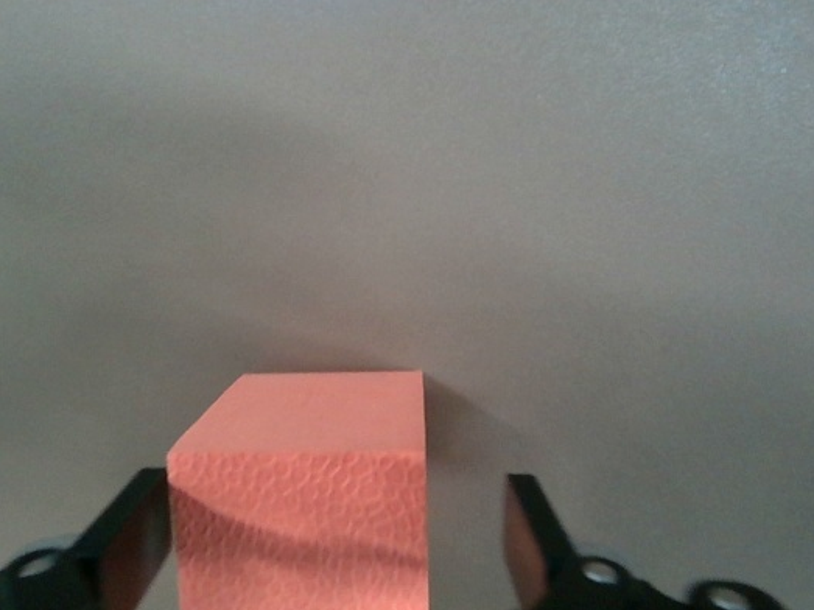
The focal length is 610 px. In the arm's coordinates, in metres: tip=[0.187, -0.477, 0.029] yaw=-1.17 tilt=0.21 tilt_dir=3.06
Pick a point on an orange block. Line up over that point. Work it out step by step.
Orange block: at (302, 506)
Where the gripper would land: (338, 507)
Offset right in the image ≈ -0.002 m
Offset up in the image ≈ 0.024 m
Image right, in the arm's axes = (cos(yaw), sin(yaw)) = (cos(-1.17), sin(-1.17)) = (0.390, -0.921)
Image up, in the arm's axes = (-sin(yaw), cos(yaw)) = (0.921, 0.390)
Move = offset right × image right + offset up × image up = -0.002 × (0.390, -0.921) + 0.024 × (0.921, 0.390) = (0.021, 0.011) m
Target = tip + move = (0.187, -0.477) + (0.021, 0.011) = (0.208, -0.466) m
Length of the move = √(0.021² + 0.011²) = 0.024 m
Lined up before moving (within 0.02 m)? 0.024 ≥ 0.02, so no
